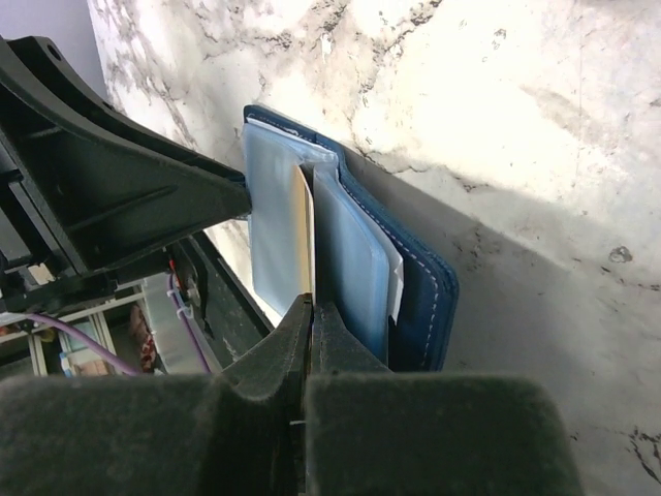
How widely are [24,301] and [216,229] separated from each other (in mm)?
189

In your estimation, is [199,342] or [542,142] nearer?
[542,142]

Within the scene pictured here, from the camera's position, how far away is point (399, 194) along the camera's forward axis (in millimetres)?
132

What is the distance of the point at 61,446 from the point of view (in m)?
0.03

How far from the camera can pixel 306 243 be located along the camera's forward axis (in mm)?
162

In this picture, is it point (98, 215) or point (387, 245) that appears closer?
point (387, 245)

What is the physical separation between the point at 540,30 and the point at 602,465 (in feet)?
0.34

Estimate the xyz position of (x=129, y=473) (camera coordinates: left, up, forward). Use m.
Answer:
(0.015, -0.016, 0.029)

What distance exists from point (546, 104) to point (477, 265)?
45 millimetres

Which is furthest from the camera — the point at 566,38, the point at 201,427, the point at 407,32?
the point at 407,32

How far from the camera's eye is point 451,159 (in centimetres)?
11.1

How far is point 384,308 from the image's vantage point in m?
0.12

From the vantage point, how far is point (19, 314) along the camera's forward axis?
35.5 cm

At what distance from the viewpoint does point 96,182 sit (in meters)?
0.18

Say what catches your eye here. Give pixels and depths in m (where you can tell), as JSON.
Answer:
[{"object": "card", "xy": [303, 222]}, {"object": "holder", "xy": [413, 285], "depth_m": 0.114}]

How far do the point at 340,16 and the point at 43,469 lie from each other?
139 mm

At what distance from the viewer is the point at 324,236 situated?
0.458 ft

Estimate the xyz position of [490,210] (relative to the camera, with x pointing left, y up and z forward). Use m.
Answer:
(-0.041, 0.011, 0.106)
